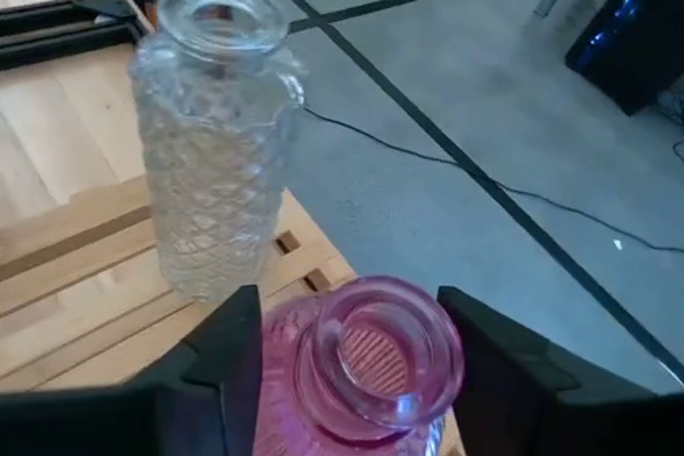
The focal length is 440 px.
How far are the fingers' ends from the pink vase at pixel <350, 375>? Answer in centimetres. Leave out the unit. 3
